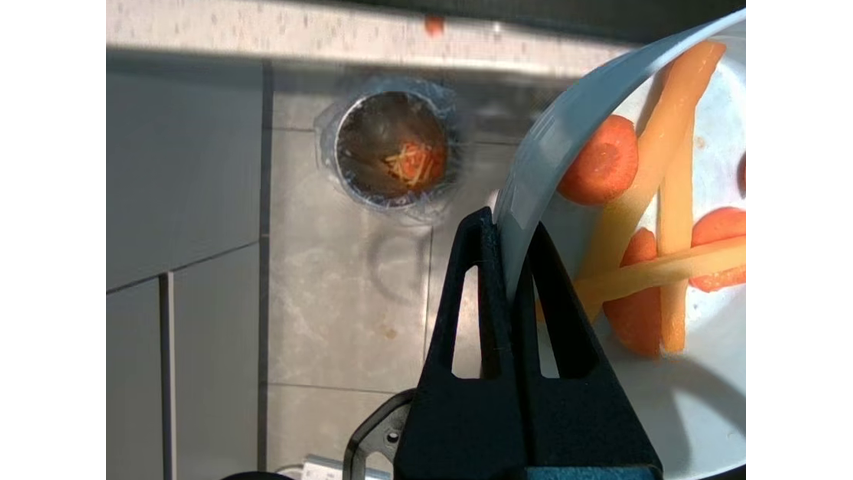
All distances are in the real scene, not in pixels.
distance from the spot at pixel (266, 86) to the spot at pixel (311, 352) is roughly 61 centimetres
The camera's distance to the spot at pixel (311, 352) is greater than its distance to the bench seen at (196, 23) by 90 centimetres.
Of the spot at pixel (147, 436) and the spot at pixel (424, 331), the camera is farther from the spot at pixel (424, 331).
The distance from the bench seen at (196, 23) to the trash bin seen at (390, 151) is 68 centimetres.
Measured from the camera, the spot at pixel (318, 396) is 121 centimetres away.
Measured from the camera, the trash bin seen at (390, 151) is 97 centimetres away.
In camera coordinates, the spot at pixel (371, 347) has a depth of 118 centimetres.
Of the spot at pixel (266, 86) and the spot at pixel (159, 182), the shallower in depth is the spot at pixel (159, 182).
